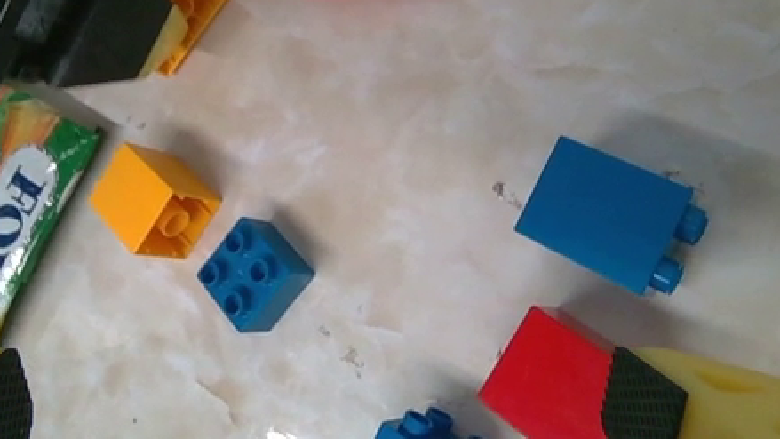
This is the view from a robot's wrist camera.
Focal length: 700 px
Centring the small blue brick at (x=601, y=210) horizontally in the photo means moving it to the left.
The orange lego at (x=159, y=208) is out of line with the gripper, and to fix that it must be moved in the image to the right.
